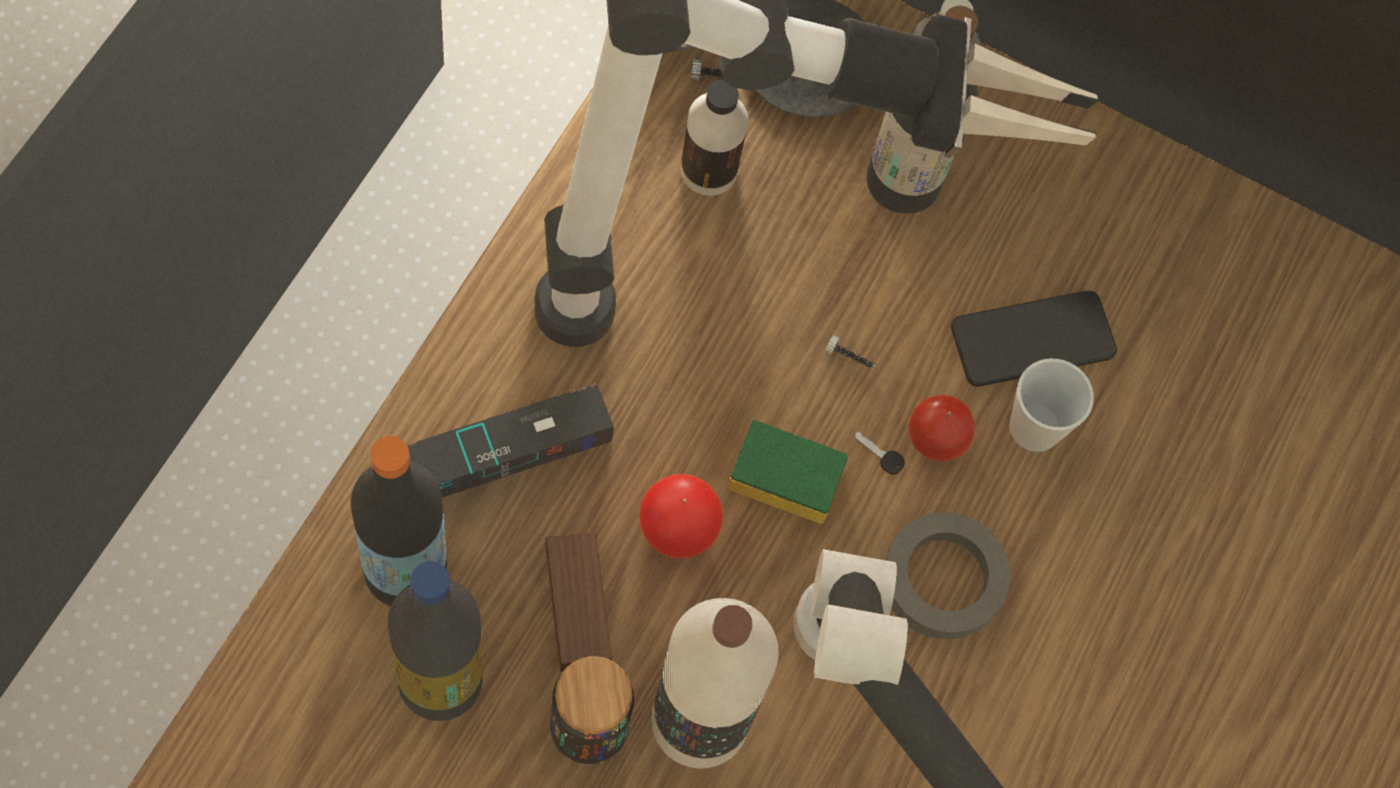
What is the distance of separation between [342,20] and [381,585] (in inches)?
33.02

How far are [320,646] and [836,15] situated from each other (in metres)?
0.828

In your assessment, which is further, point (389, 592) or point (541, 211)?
point (541, 211)

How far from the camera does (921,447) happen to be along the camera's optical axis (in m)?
2.076

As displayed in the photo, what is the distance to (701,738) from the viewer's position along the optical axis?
6.154 ft

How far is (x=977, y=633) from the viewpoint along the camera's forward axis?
204.8 cm

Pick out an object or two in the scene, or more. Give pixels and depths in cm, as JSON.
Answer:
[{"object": "phone", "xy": [1032, 336], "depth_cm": 215.8}]

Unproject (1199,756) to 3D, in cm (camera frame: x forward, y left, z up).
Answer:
(202.1, -45.5, -33.0)

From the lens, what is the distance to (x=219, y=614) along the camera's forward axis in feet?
8.753

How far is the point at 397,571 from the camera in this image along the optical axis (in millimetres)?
1908

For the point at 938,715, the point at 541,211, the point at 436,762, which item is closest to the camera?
the point at 938,715

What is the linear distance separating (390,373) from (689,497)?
897mm

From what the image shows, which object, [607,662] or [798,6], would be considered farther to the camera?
[798,6]

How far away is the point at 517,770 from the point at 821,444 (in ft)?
1.346

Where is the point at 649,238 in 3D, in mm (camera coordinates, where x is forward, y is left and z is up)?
(2173, 49, 152)

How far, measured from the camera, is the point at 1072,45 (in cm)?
228.9

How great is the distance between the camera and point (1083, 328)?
2165mm

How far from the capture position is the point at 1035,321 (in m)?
2.164
